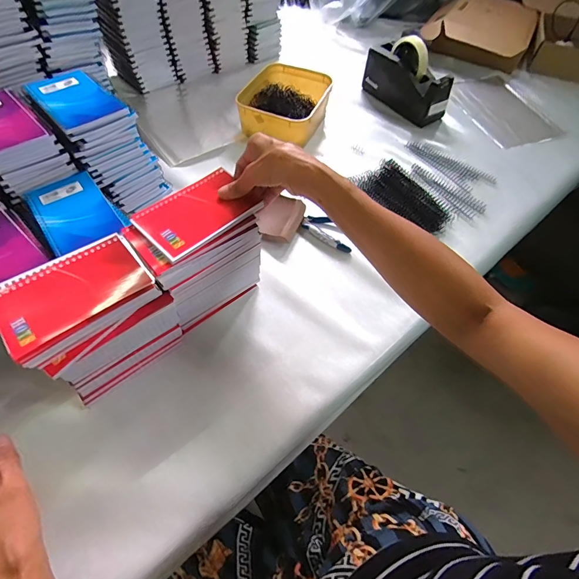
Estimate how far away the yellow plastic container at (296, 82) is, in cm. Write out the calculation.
Endpoints: (236, 95), (325, 115)
Actual size: about 19.3 cm
Apparent size = sqrt((325 - 236)^2 + (115 - 95)^2) = 91 px
Focal length: about 350 px
Distance from the camera = focal length * actual size / apparent size = 350 * 19.3 / 91 = 74.2 cm
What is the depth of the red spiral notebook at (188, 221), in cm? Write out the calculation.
Endpoints: (156, 247), (255, 195)
Actual size: about 13.2 cm
Apparent size = sqrt((255 - 156)^2 + (247 - 195)^2) = 112 px
Distance from the camera = focal length * actual size / apparent size = 350 * 13.2 / 112 = 41.2 cm
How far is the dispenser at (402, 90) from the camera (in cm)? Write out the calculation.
Endpoints: (367, 53), (446, 106)
Actual size: about 21.2 cm
Apparent size = sqrt((446 - 367)^2 + (106 - 53)^2) = 95 px
Distance from the camera = focal length * actual size / apparent size = 350 * 21.2 / 95 = 78.1 cm
